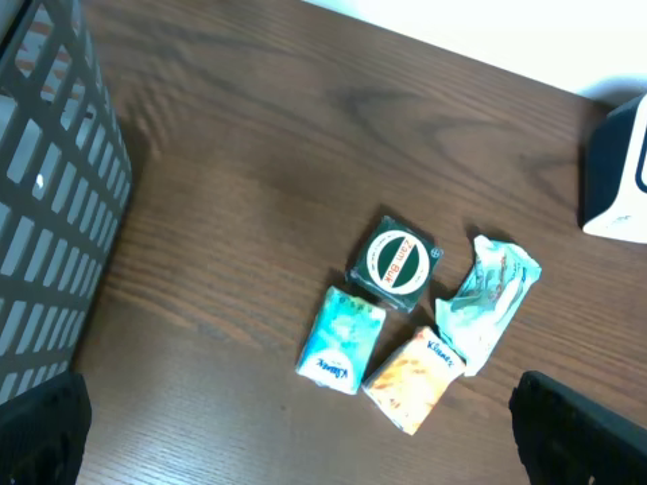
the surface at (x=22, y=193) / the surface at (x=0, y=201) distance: 0.5 inches.
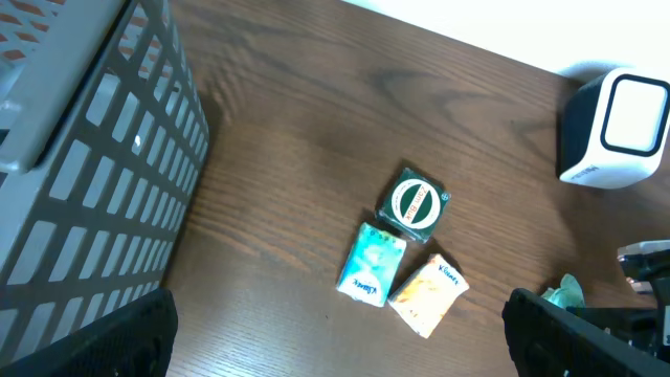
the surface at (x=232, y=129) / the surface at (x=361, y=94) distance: 6.5 inches.
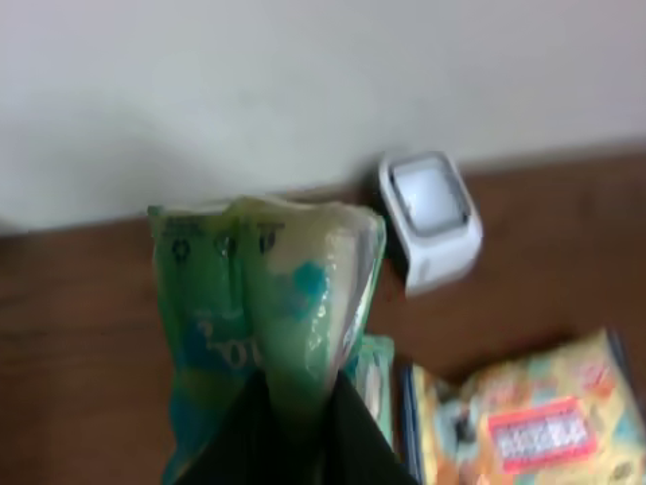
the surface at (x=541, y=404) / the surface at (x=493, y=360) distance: 2.8 inches.
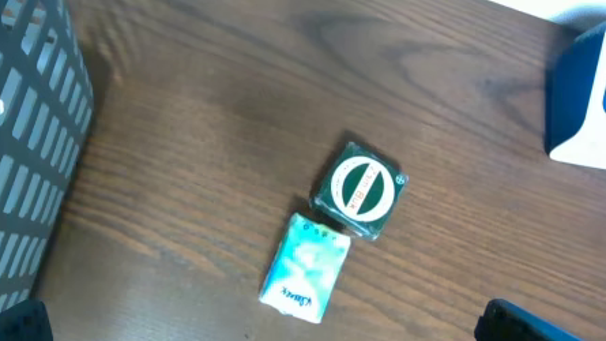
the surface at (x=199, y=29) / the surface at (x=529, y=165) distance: 13.6 inches.
